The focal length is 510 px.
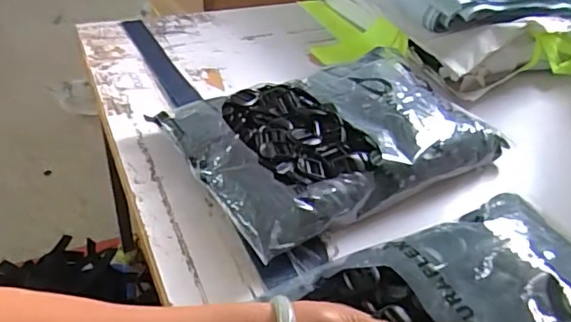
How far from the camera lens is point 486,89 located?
789 millimetres

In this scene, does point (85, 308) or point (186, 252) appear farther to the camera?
point (186, 252)

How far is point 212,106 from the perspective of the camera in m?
0.639

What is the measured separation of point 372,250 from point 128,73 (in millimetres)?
493

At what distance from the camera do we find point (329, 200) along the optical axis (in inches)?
20.72

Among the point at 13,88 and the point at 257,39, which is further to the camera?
the point at 13,88

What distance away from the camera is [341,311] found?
378 millimetres

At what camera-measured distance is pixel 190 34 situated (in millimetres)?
922

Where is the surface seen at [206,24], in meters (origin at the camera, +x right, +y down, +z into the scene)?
(-0.148, -0.253, 0.954)

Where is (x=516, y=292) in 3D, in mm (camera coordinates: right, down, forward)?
(196, 111, 435)

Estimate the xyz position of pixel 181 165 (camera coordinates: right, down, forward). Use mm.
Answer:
(-125, 5, 618)

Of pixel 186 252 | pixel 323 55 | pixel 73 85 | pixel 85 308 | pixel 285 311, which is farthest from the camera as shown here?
pixel 73 85

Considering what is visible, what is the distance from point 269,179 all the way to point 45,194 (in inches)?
53.30

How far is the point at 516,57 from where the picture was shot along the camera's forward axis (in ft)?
2.629

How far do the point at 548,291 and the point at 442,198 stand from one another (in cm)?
20.1

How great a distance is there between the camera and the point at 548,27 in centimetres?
77.4

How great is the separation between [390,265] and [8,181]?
1553mm

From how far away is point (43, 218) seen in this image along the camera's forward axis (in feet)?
5.344

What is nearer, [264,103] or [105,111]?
[264,103]

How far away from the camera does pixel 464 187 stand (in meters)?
0.637

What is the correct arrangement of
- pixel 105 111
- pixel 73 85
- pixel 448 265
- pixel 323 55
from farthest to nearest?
pixel 73 85, pixel 323 55, pixel 105 111, pixel 448 265

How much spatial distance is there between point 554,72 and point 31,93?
5.744 feet

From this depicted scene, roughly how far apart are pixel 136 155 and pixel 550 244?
467 millimetres
